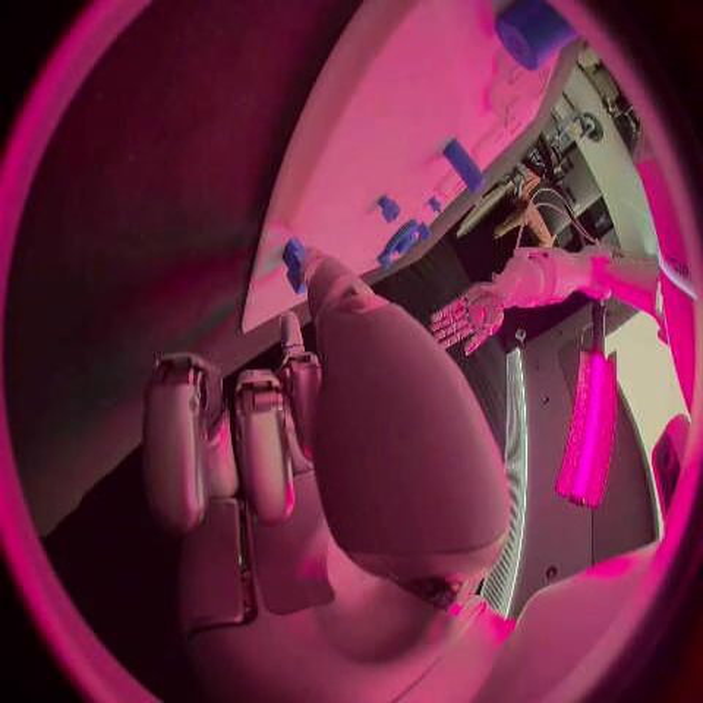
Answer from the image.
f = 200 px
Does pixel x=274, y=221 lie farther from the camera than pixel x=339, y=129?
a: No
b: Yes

b

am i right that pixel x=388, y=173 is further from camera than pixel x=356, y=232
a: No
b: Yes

a

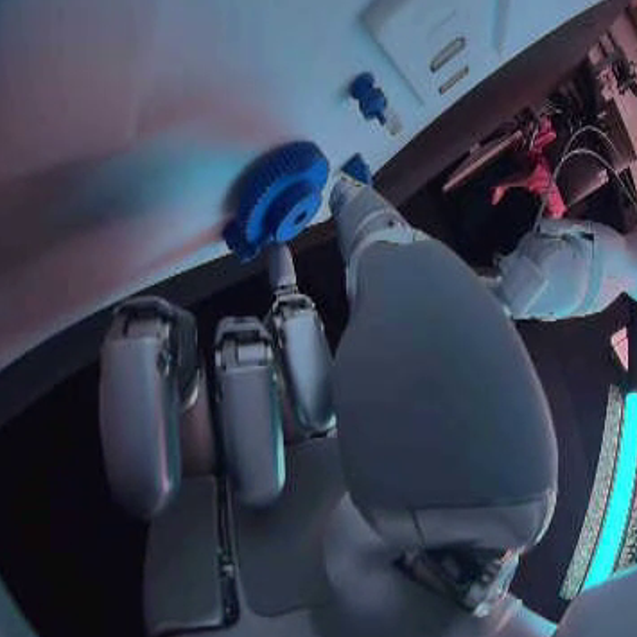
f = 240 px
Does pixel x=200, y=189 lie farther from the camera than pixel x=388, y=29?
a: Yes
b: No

a

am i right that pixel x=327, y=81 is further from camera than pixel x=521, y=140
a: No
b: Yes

a

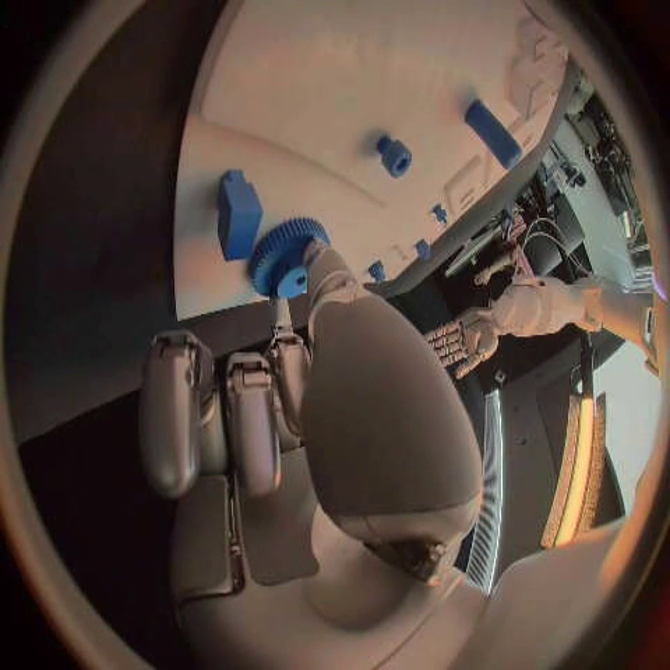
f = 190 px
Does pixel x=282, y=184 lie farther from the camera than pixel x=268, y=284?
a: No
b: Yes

a

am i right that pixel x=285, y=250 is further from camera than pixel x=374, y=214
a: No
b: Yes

a

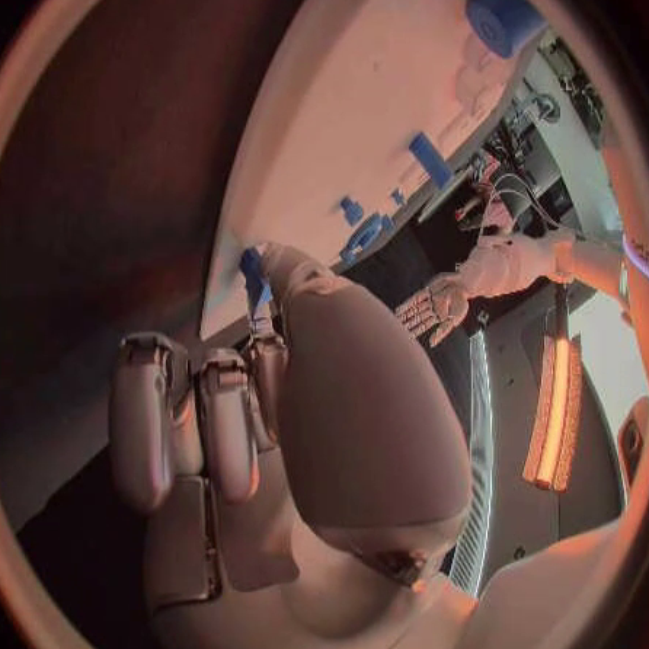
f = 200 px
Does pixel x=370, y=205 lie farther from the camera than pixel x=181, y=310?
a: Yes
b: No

a

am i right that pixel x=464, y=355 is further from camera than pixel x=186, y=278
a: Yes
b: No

a

